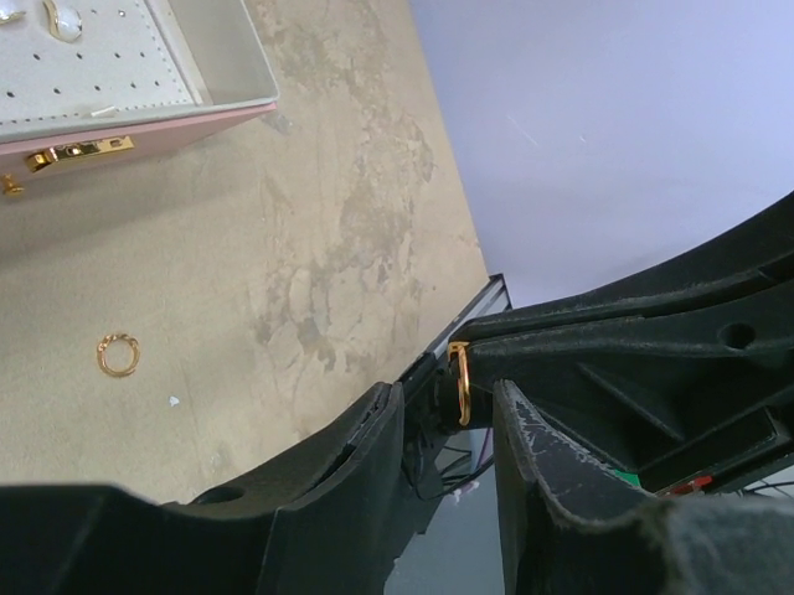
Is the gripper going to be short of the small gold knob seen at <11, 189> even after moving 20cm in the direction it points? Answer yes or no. no
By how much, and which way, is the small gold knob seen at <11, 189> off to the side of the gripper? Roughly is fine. left: 18cm
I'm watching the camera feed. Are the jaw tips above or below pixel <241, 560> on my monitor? above
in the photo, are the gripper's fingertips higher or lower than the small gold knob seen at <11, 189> lower
